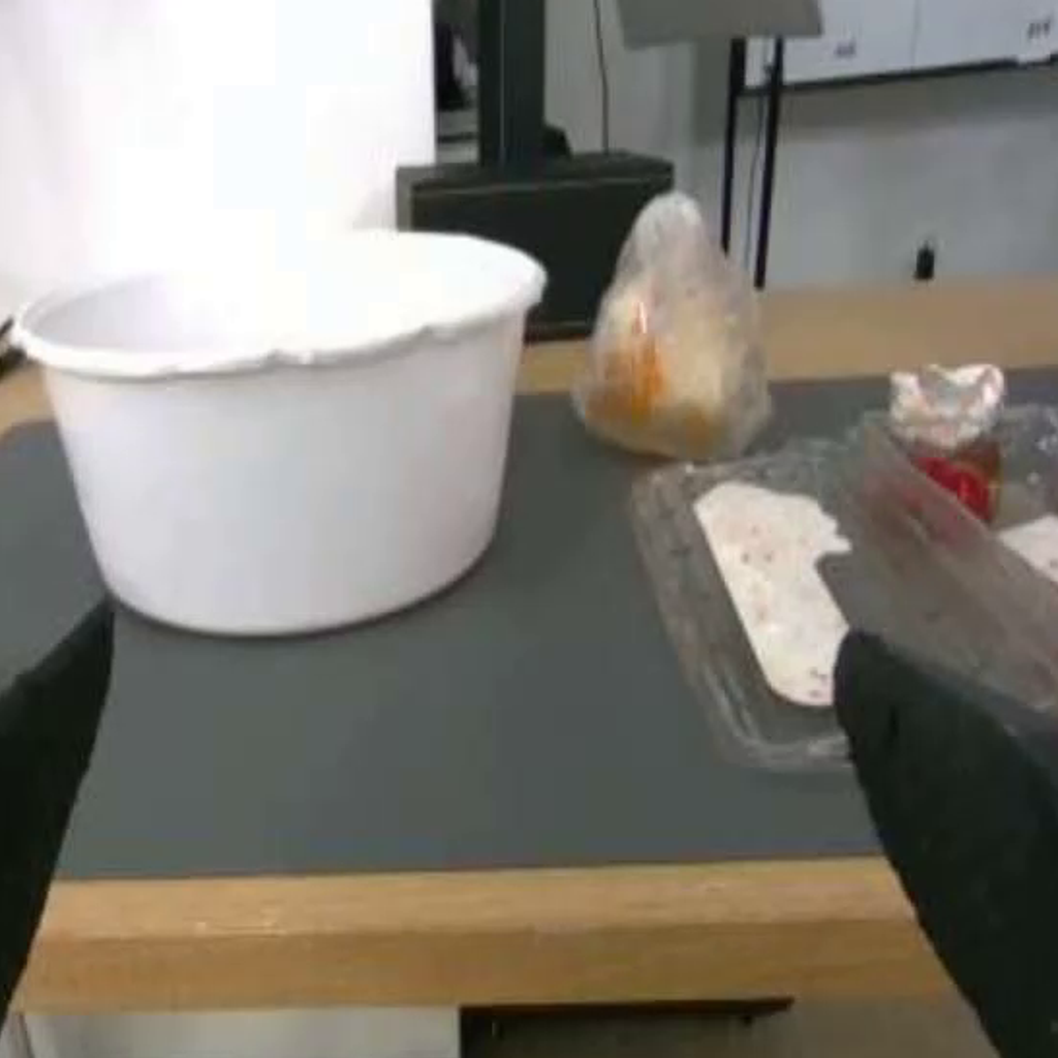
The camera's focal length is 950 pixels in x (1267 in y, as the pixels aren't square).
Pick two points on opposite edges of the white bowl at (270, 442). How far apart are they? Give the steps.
Actual span ≈ 17.8 cm
Opposite edges: (76, 488), (512, 386)
Span in the image = √((512 - 76)² + (488 - 386)²) = 448 px
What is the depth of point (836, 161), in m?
2.839
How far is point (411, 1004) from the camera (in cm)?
27.3
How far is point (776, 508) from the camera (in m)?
0.402
